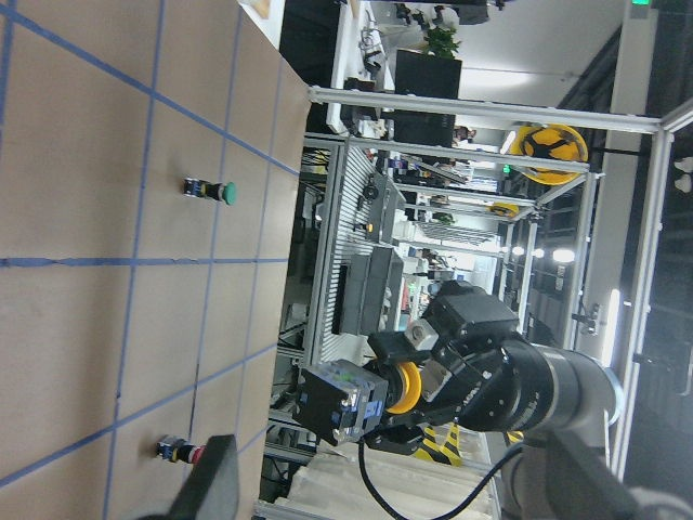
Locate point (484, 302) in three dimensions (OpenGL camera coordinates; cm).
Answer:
(10.1, -3.0, -37.5)

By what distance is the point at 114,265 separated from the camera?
0.68 meters

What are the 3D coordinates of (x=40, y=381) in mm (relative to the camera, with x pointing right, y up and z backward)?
(-360, -140, -584)

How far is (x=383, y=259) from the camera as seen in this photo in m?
2.21

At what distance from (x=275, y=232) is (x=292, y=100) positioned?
338 mm

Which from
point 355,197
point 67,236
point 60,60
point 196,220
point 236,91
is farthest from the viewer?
point 355,197

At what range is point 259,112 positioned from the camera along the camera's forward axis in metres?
1.08

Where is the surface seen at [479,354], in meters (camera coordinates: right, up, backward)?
(0.097, -0.070, -0.377)

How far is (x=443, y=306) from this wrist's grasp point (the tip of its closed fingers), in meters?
0.20

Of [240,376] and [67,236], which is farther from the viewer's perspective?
[240,376]

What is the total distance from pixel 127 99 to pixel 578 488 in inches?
27.39

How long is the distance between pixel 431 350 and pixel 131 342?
1.820 ft

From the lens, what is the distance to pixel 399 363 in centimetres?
34.9

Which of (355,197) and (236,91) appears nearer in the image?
(236,91)

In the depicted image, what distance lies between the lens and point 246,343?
47.85 inches

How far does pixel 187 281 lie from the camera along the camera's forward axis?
88.9 centimetres

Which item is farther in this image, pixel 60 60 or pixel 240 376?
pixel 240 376

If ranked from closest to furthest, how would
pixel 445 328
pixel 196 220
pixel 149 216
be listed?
pixel 445 328, pixel 149 216, pixel 196 220

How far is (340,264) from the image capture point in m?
2.14

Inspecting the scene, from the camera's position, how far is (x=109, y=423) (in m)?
0.73

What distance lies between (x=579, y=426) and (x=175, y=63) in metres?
0.72

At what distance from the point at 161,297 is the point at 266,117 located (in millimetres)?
510

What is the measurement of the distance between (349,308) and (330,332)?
13.2cm

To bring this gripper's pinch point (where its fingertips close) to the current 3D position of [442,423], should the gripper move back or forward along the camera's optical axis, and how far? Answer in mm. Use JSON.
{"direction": "forward", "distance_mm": 230}

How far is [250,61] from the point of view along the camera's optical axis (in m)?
1.00

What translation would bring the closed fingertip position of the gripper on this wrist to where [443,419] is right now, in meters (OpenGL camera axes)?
(0.060, -0.064, -0.228)

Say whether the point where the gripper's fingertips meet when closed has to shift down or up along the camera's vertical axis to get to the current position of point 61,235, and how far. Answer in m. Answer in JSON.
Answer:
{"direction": "up", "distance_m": 0.088}
